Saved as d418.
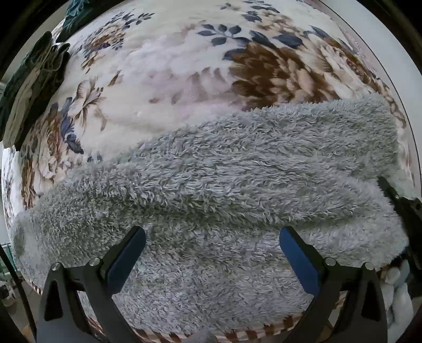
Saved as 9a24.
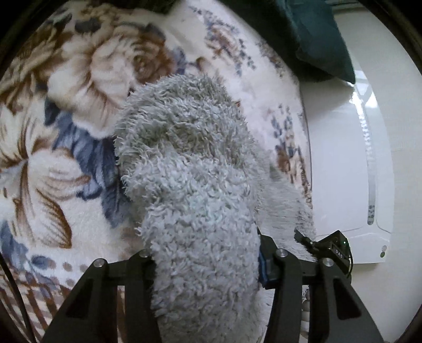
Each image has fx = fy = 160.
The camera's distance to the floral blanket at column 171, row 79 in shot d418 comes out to seventeen centimetres.
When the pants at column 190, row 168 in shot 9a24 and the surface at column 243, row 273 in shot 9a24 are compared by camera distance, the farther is the pants at column 190, row 168 in shot 9a24.
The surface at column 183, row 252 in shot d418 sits fourteen centimetres from the camera.
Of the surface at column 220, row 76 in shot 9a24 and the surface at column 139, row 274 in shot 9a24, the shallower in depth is the surface at column 139, row 274 in shot 9a24.
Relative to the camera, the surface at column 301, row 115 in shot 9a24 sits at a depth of sixty-four centimetres.
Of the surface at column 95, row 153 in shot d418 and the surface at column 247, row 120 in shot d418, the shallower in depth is the surface at column 247, row 120 in shot d418.
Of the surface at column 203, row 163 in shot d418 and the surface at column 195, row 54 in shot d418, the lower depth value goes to the surface at column 203, row 163 in shot d418.
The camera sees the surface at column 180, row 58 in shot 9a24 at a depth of twenty-one centimetres.
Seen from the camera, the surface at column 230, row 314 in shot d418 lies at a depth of twelve centimetres.
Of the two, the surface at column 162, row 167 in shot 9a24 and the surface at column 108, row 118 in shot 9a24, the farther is the surface at column 108, row 118 in shot 9a24.
